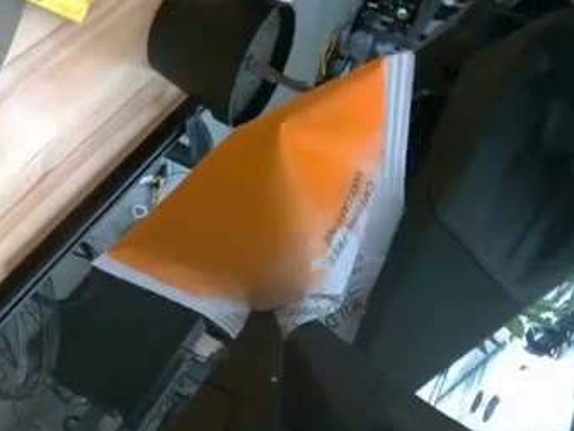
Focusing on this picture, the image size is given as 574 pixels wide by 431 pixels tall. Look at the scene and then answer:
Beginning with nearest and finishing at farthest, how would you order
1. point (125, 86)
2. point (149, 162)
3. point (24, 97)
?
point (24, 97)
point (125, 86)
point (149, 162)

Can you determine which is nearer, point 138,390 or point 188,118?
point 188,118

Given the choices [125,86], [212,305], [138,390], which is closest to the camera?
[212,305]

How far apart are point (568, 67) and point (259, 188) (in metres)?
0.063

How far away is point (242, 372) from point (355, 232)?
1.68 inches

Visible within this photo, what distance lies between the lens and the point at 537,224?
0.122 m

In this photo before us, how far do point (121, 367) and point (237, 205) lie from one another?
2.354 metres

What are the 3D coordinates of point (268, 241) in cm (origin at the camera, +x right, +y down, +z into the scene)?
(-0.4, 0.5, 10.1)

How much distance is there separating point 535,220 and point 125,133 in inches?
18.12

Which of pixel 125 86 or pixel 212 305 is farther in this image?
pixel 125 86

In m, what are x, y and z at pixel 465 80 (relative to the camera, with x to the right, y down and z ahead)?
(0.037, -0.028, 0.123)

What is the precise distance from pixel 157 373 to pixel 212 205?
230.7cm

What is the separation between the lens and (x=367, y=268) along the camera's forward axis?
11.4 cm

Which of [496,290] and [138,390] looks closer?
[496,290]

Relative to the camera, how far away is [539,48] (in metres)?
0.112

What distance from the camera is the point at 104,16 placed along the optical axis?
1.355 ft

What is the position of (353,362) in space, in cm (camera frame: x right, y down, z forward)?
(1.0, 2.2, 8.2)

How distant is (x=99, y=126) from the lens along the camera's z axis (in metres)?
0.477

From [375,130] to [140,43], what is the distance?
0.416m

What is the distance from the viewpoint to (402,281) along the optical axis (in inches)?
4.48

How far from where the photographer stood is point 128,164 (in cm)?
54.4

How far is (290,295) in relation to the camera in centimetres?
10.2

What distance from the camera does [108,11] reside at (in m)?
0.414
